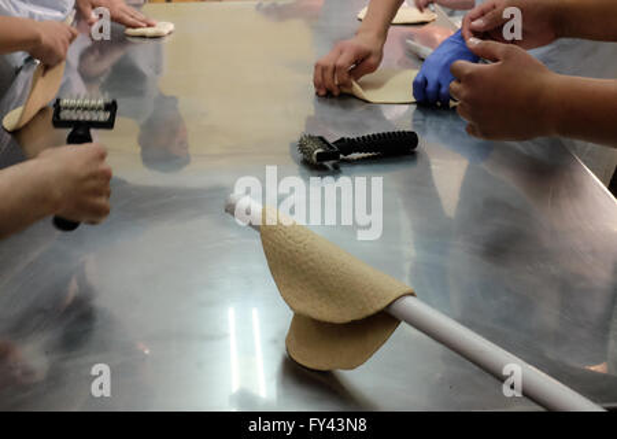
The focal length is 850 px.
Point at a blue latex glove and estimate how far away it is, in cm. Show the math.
Location: (440, 72)
Edge pixels: (421, 103), (461, 36)
Size in the image = √((461 − 421)² + (103 − 36)²) = 78 px
Real size ≈ 10.9 cm
Distance from the camera = focal length × real size ÷ size in the image = 850 × 10.9 ÷ 78 = 118.8 cm
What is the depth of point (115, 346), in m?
0.791
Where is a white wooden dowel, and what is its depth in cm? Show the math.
Location: (466, 343)
Edge pixels: (228, 200), (601, 409)
Size in the image = √((601 − 228)² + (409 − 200)²) = 428 px
Real size ≈ 35.5 cm
Distance from the camera = focal length × real size ÷ size in the image = 850 × 35.5 ÷ 428 = 70.5 cm
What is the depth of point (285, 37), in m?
1.445
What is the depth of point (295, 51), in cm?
138.2
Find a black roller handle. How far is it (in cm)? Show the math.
Location: (73, 140)
Edge pixels: (63, 231), (81, 125)
Size in the image = √((81 − 63)² + (231 − 125)²) = 108 px
Real size ≈ 12.2 cm
Distance from the camera = focal length × real size ÷ size in the image = 850 × 12.2 ÷ 108 = 96.0 cm
